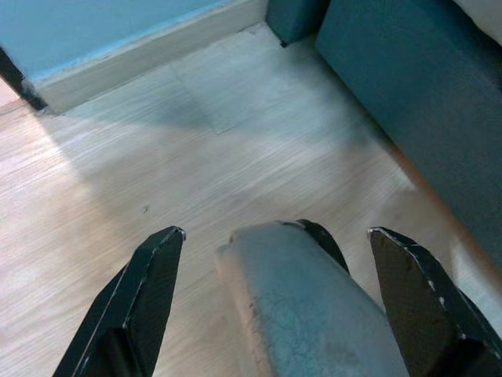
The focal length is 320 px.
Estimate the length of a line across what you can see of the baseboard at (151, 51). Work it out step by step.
Physical size ~ 5.3 cm
Edges: (146, 37), (158, 66)
Apparent size = sqrt((158 - 146)**2 + (66 - 37)**2) = 31 px
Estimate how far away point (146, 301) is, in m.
0.077
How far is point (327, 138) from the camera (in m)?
0.556
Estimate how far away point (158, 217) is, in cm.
46.9
